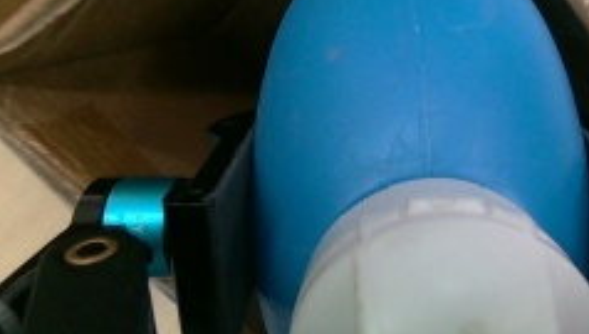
[request] Work out which of the spot at (8, 55) and the spot at (471, 58) is closer to the camera. Use a full sentence.
[reply] Of the spot at (8, 55) and the spot at (471, 58), the lower depth value goes to the spot at (471, 58).
[request] 50 mm — is the spot at (186, 285) closer than that to the camera?
[reply] no
[request] Give me the range from the camera to the blue bottle at (414, 77). Use a full sentence.
[reply] The z-distance from the camera to the blue bottle at (414, 77) is 76 mm.
